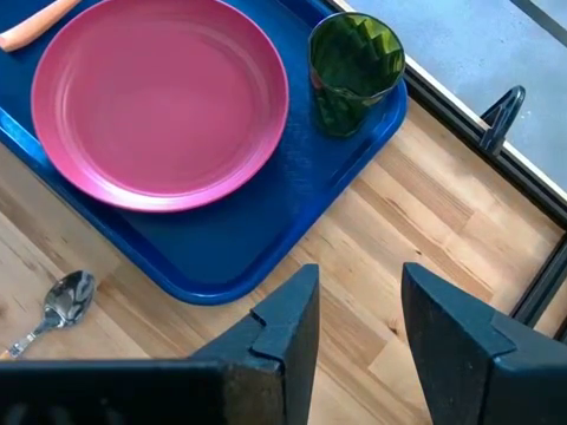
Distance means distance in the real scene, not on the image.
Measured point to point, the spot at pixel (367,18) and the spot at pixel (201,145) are 213 mm apart.
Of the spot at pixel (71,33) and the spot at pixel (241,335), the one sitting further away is the spot at pixel (71,33).
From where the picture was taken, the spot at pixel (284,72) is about 415 mm away.
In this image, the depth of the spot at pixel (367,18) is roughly 342 mm.
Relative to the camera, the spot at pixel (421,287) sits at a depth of 85 mm.
